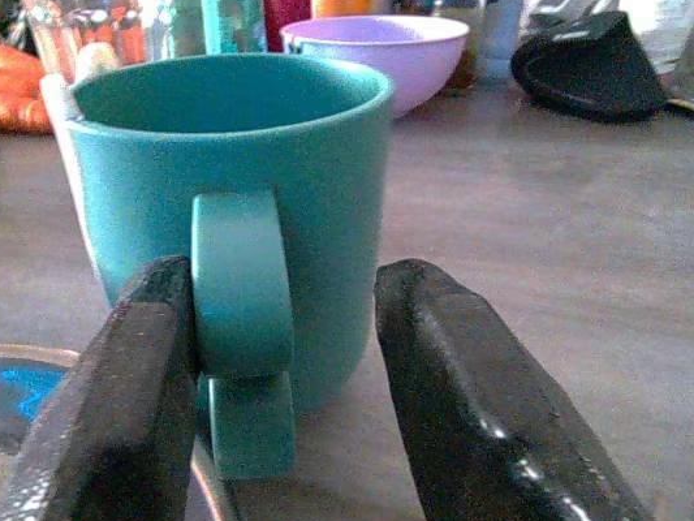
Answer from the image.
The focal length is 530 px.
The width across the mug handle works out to 1.6 cm.
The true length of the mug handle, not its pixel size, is 6.1 cm.
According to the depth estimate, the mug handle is 8.7 cm from the camera.
